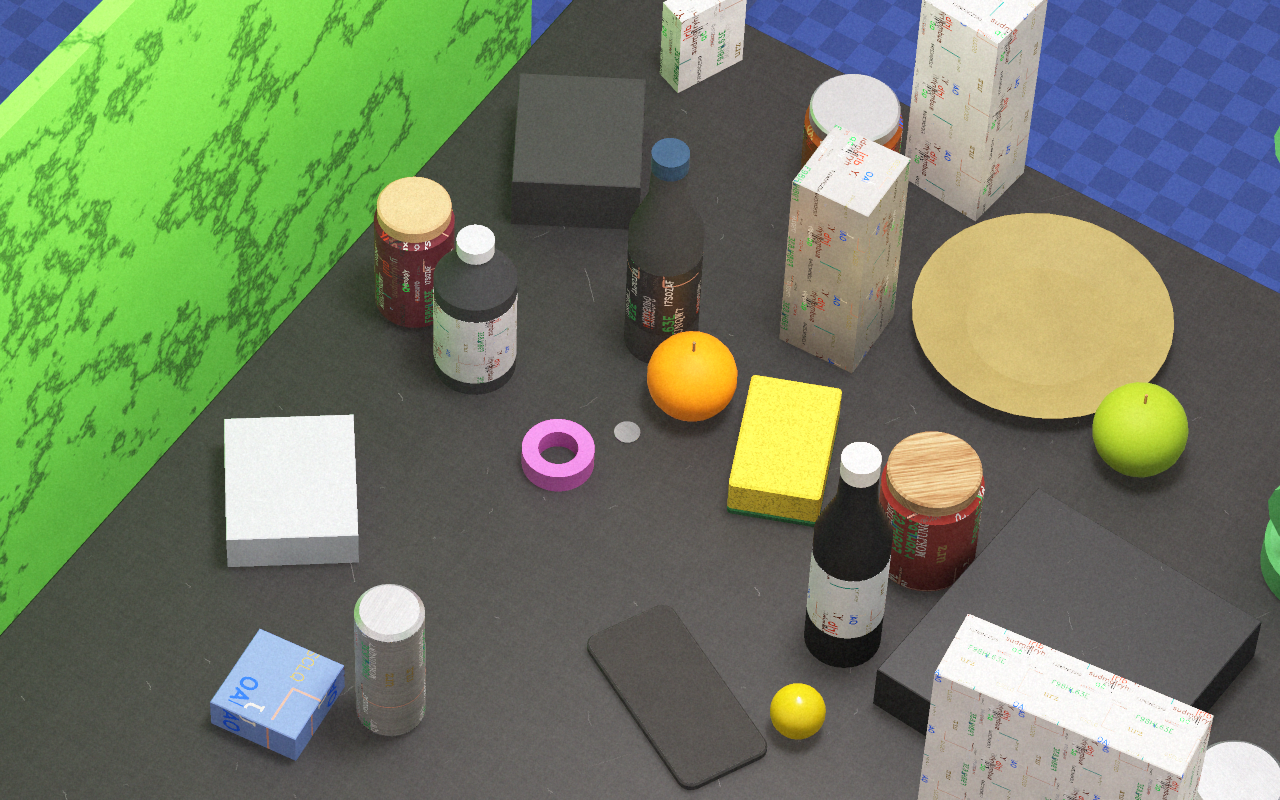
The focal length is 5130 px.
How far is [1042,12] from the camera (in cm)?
411.4

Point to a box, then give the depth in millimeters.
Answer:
(700, 39), 4285 millimeters

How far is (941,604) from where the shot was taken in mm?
3950

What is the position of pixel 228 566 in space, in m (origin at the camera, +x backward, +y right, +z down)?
(-4.008, -0.322, 0.130)

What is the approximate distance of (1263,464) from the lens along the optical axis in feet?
13.456

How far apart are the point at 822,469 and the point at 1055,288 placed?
29.5 cm

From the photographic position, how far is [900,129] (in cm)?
419.8

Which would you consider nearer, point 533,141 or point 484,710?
point 484,710

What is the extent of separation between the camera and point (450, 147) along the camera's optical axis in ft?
14.034

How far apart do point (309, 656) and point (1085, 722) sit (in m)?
0.658

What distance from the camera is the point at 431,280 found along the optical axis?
13.482 feet

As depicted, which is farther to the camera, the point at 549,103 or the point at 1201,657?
the point at 549,103

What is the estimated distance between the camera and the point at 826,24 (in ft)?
17.969

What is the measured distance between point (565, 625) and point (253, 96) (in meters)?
0.511

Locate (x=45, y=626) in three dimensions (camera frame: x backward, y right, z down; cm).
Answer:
(-397.0, -46.0, 17.5)

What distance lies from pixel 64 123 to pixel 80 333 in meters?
0.251

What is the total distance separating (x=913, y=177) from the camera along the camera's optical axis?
13.984 ft

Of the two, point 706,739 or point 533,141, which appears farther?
point 533,141
